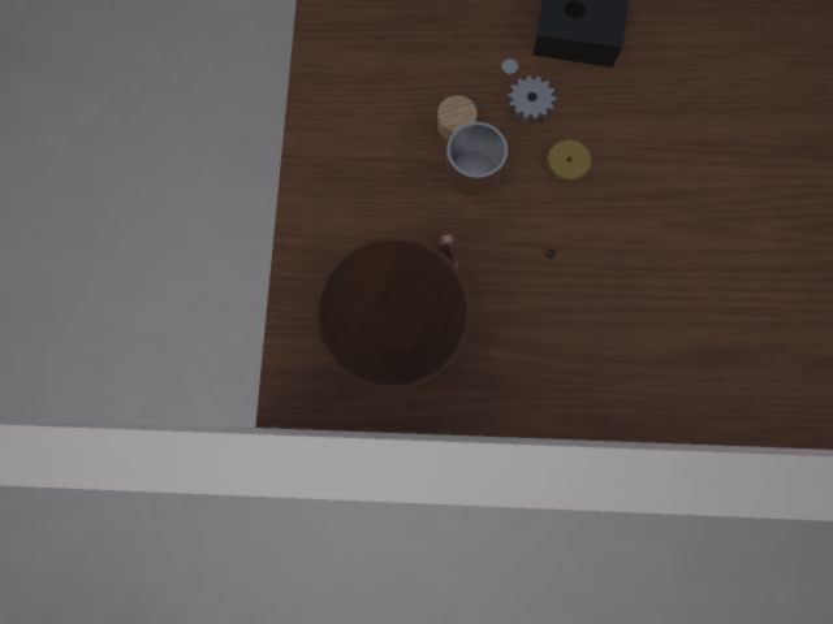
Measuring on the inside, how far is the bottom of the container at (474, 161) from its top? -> ~56 millimetres
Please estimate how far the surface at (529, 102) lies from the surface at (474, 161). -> ~99 millimetres
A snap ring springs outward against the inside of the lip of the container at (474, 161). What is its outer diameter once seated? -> ~62 millimetres
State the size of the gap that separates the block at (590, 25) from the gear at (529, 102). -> ~43 millimetres
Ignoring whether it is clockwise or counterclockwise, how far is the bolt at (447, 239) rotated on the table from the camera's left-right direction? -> ~77°
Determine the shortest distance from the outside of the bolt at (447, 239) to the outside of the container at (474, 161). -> ~57 millimetres
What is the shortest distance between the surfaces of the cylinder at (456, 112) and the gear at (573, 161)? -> ~96 millimetres
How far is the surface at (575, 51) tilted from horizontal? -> ~90°
